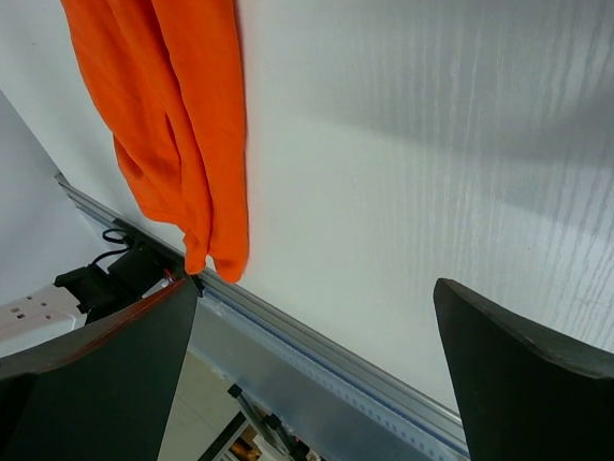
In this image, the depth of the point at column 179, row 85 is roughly 0.262 m.
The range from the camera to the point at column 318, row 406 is 0.594 m.
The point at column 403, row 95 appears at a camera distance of 0.178 m.
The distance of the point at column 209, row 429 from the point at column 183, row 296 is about 2.884 m.
